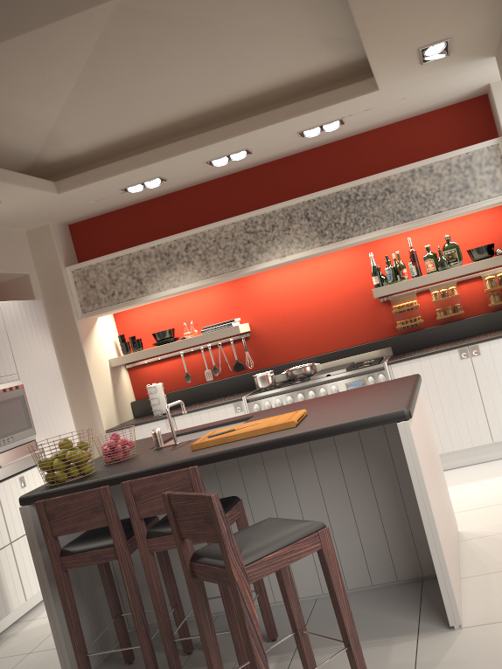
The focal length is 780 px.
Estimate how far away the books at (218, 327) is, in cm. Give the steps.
Edges: (200, 331), (240, 321)
Actual span ≈ 39.9 cm
Span in pixels = √((240 - 200)² + (331 - 321)²) = 41 px
Depth = focal length · actual span / span in pixels = 780 · 39.9 / 41 = 759.1 cm
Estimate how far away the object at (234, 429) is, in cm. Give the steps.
Edges: (207, 436), (257, 421)
Actual span ≈ 27.9 cm
Span in pixels = √((257 - 207)² + (436 - 421)²) = 52 px
Depth = focal length · actual span / span in pixels = 780 · 27.9 / 52 = 418.5 cm
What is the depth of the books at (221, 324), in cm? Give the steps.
Edges: (201, 331), (240, 320)
Actual span ≈ 38.7 cm
Span in pixels = √((240 - 201)² + (331 - 320)²) = 41 px
Depth = focal length · actual span / span in pixels = 780 · 38.7 / 41 = 736.2 cm
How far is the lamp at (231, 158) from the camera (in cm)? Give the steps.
Edges: (211, 165), (250, 152)
Actual span ≈ 34.7 cm
Span in pixels = √((250 - 211)² + (165 - 152)²) = 41 px
Depth = focal length · actual span / span in pixels = 780 · 34.7 / 41 = 660.1 cm
